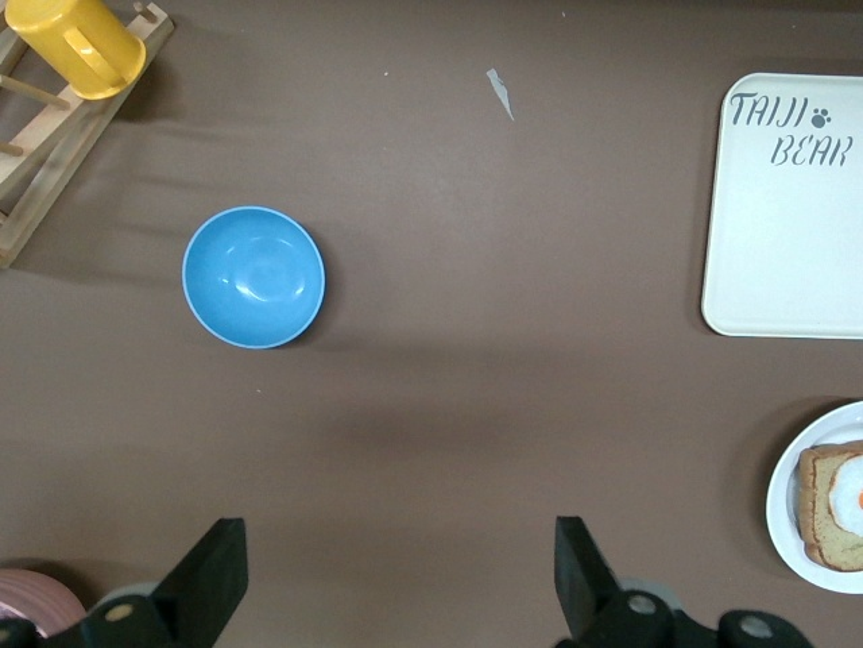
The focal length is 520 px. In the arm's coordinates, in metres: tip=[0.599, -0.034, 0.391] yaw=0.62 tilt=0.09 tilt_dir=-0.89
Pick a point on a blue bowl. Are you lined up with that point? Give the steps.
Blue bowl: at (252, 266)
Going straight down, the gripper lands at: (423, 323)
Error right in the picture ≈ -0.172 m
Error up in the picture ≈ 0.064 m
Picture right, in the arm's axes = (cos(yaw), sin(yaw)) = (cos(0.62), sin(0.62)) = (0.814, 0.581)
Picture up, in the arm's axes = (-sin(yaw), cos(yaw)) = (-0.581, 0.814)
Move = error right × picture right + error up × picture up = -0.172 × (0.814, 0.581) + 0.064 × (-0.581, 0.814) = (-0.177, -0.048) m
Goal = tip + move = (0.599, -0.034) + (-0.177, -0.048) = (0.422, -0.082) m
Distance to move = √((-0.177)² + (-0.048)²) = 0.183 m
Lined up (within 0.02 m)? 0.183 ≥ 0.02, so no
